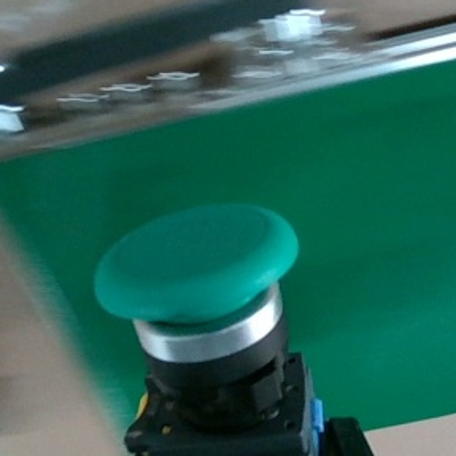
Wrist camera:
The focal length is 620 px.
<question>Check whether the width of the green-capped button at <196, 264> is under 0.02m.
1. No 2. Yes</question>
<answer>1</answer>
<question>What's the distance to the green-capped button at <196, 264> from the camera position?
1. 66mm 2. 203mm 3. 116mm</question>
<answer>3</answer>
